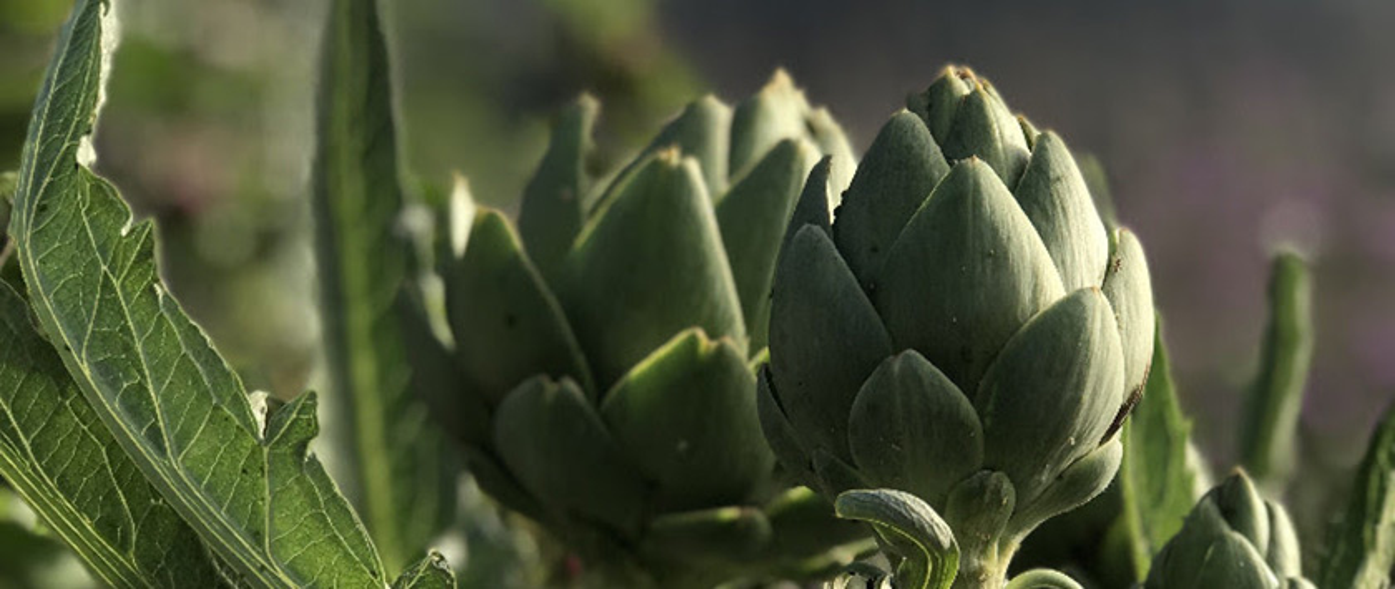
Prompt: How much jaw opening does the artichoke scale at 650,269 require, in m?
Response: around 0.038 m

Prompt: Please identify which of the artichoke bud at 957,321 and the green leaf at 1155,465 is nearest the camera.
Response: the artichoke bud

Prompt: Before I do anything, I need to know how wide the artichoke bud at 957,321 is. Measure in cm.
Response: around 6.9 cm

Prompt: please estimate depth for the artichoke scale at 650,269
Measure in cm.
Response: around 60.9 cm

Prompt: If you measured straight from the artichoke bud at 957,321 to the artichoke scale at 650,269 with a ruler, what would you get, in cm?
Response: around 12.9 cm

